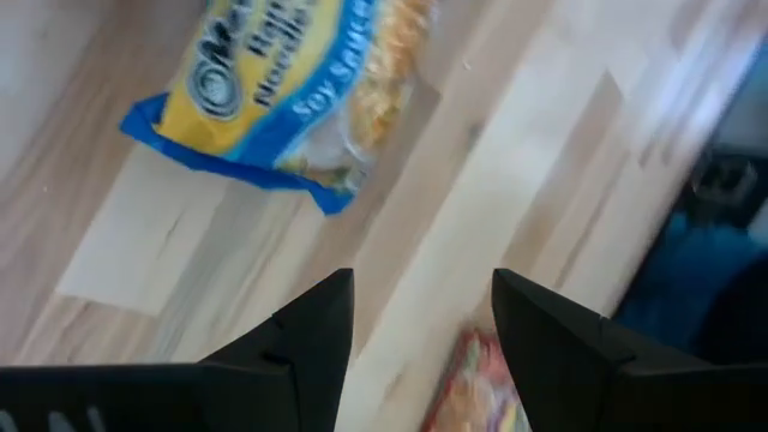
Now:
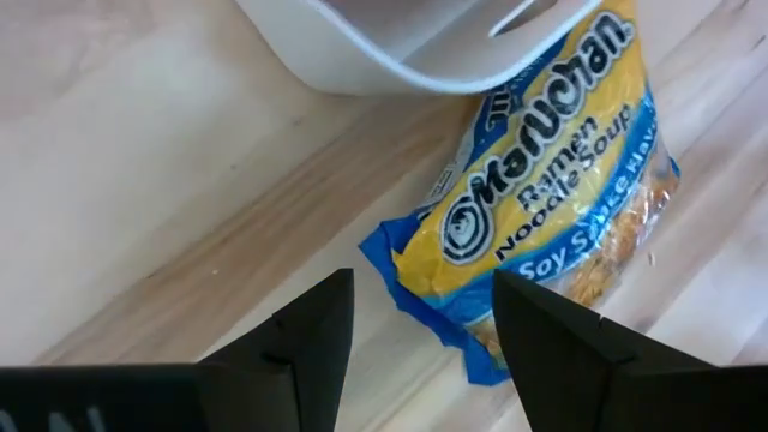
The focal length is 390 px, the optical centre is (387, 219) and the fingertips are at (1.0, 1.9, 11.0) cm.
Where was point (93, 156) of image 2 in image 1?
out of view
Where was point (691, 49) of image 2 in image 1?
out of view
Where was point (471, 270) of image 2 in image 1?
[242, 121]
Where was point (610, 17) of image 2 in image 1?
out of view
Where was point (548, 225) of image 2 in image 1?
[297, 64]
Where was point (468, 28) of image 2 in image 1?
out of view
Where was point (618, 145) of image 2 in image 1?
out of view
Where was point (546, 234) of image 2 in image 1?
[301, 73]
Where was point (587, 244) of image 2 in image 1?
[351, 72]
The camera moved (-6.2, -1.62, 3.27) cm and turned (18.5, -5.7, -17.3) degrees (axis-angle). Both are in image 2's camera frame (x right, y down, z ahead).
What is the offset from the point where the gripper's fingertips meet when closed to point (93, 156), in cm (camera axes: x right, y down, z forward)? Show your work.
Match in image 1: out of view, so can't triangulate
Depth ≈ 12.4 cm
Right of the camera ≈ -9.5 cm
Down from the camera ≈ -2.0 cm
Offset = (right, down, depth) − fingertips = (-9.5, -2.0, 12.4) − (1.0, 1.9, 11.0) = (-10.5, -3.9, 1.4) cm
If I closed now, would that point be between the fingertips? no
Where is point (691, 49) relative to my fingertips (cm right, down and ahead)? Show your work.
Match in image 1: out of view, so can't triangulate
Depth ≈ 21.2 cm
Right of the camera ≈ 16.8 cm
Down from the camera ≈ -9.4 cm
Offset = (right, down, depth) − fingertips = (16.8, -9.4, 21.2) − (1.0, 1.9, 11.0) = (15.8, -11.3, 10.2) cm
If I closed now, would that point be between the fingertips? no
